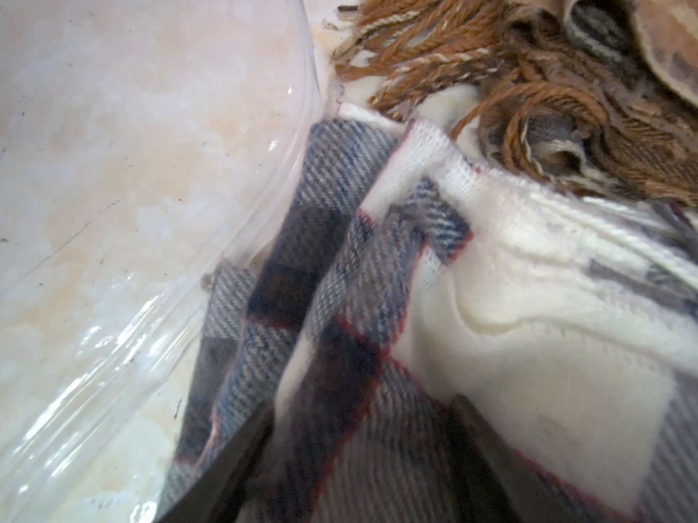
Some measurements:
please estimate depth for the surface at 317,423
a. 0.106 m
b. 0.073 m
b. 0.073 m
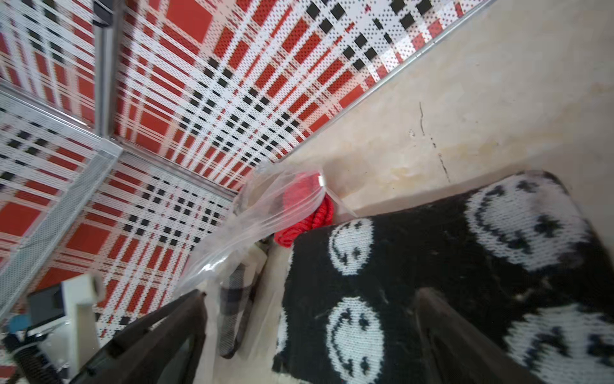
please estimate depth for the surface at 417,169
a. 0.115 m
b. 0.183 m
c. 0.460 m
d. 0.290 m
d. 0.290 m
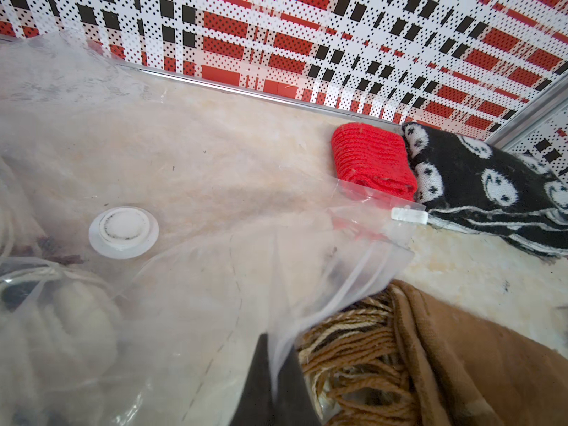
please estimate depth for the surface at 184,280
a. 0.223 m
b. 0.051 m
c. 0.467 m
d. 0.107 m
a. 0.223 m
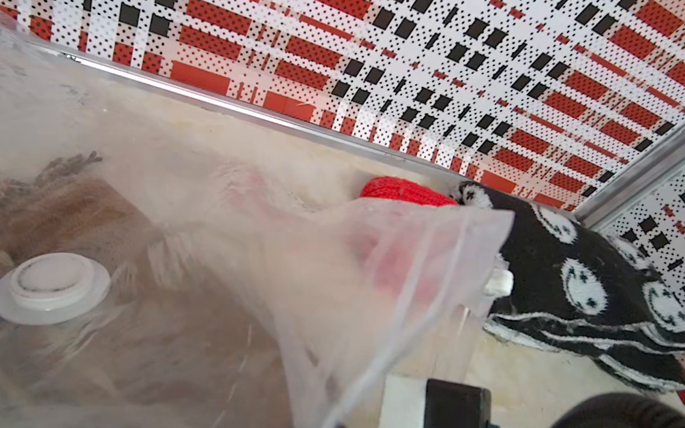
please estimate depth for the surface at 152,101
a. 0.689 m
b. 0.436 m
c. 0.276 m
b. 0.436 m
